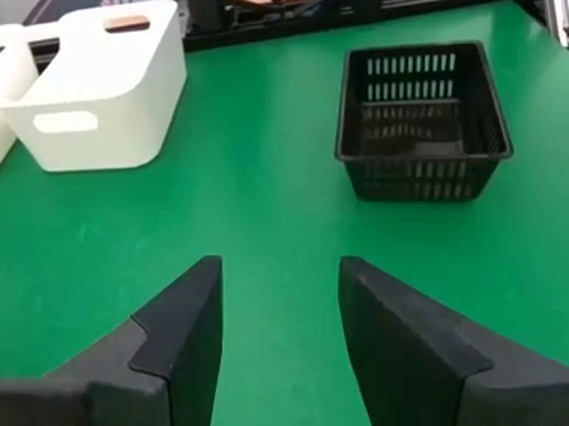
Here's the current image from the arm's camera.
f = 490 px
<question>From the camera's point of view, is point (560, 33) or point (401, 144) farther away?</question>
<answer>point (560, 33)</answer>
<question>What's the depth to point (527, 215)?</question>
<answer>36.2 centimetres</answer>
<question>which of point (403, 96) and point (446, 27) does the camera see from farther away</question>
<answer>point (446, 27)</answer>
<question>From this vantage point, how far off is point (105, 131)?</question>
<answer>41.3 centimetres</answer>
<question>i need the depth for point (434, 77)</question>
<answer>44.3 centimetres</answer>
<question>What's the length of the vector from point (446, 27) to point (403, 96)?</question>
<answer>19.0 centimetres</answer>
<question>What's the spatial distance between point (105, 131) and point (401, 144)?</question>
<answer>25.8 centimetres</answer>
